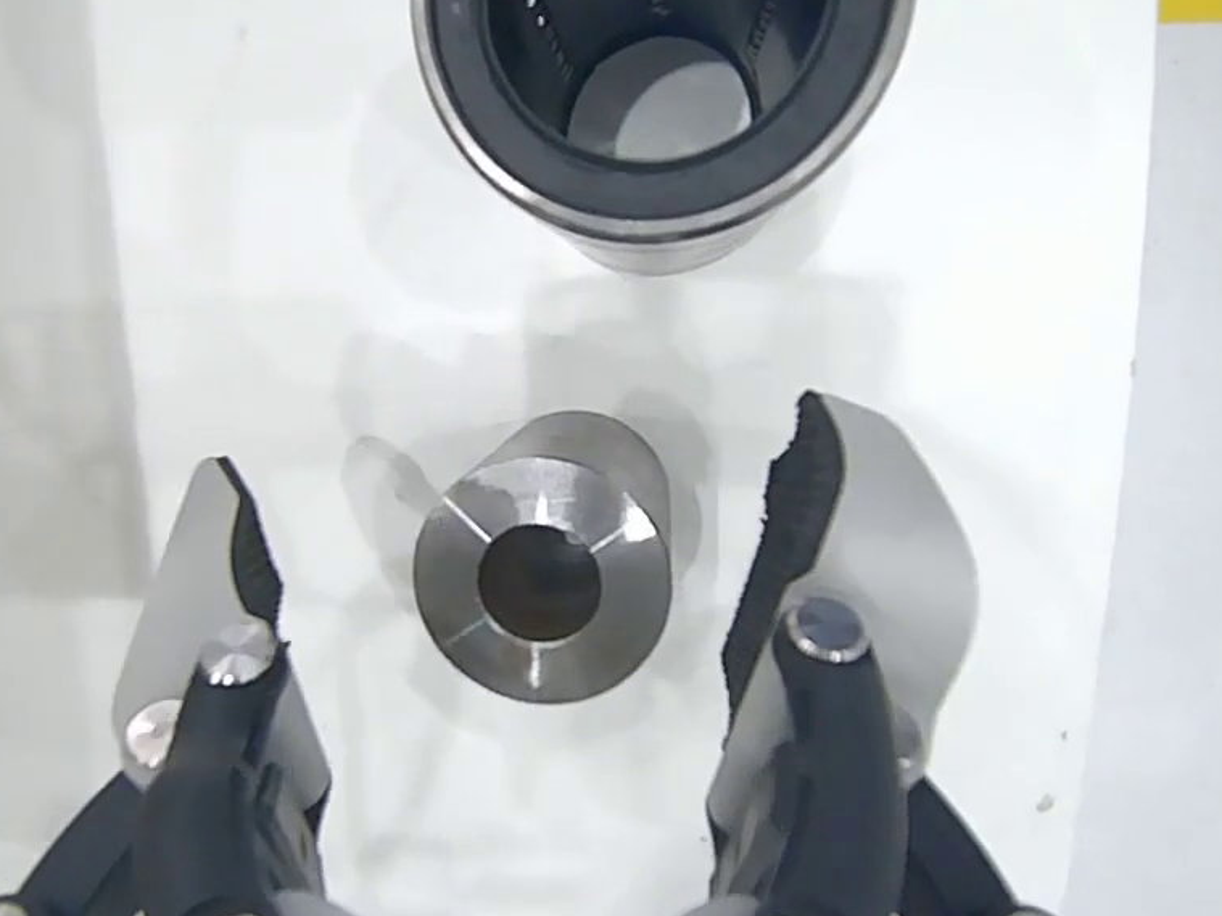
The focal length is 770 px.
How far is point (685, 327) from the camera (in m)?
0.15
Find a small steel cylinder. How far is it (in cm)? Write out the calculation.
Pixel: (536, 578)
Opposite edges: (414, 557), (668, 557)
Size in pixels = 668 - 414 = 254 px
Real size ≈ 3.7 cm
Depth = focal length * real size / size in pixels = 770 * 3.7 / 254 = 11.2 cm
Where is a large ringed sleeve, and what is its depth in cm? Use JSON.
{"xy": [664, 52], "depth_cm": 13.9}
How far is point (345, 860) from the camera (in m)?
0.18
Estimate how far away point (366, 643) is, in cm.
17.3
